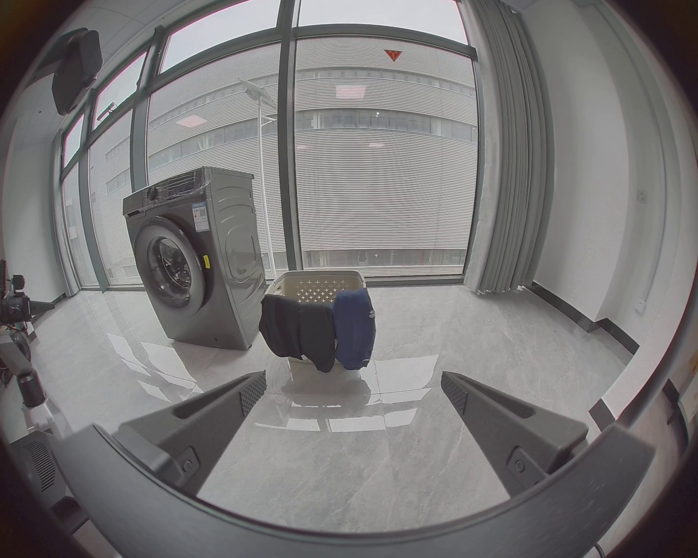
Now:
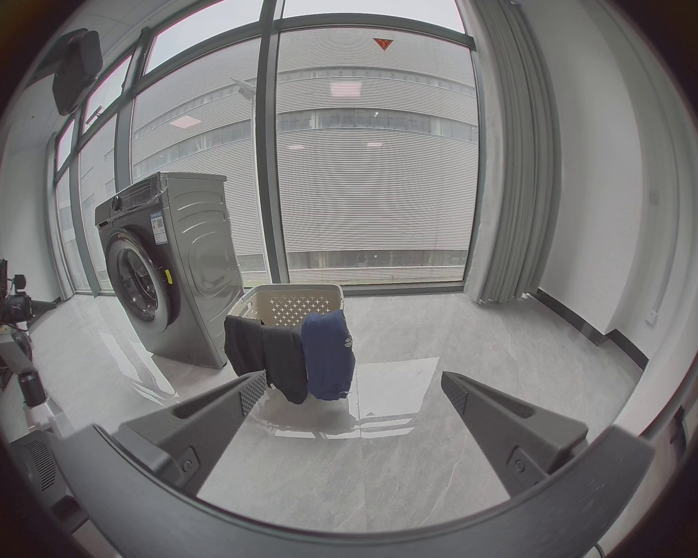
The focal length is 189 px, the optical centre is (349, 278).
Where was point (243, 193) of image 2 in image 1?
[262, 191]
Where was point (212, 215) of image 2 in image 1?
[242, 209]
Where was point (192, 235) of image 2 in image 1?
[228, 225]
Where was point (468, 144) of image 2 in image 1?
[467, 144]
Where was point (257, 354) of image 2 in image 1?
[293, 327]
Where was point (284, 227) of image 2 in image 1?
[300, 223]
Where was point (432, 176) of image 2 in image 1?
[435, 178]
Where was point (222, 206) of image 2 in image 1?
[250, 201]
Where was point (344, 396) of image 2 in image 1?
[365, 364]
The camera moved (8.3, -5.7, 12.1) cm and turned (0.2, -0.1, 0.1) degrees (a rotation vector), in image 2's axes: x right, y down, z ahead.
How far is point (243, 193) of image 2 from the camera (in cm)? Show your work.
Same point in image 1: (262, 191)
Lens distortion: too large to triangulate
Depth ≈ 111.1 cm
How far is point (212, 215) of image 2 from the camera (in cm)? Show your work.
Same point in image 1: (242, 209)
Lens distortion: too large to triangulate
Depth ≈ 68.7 cm
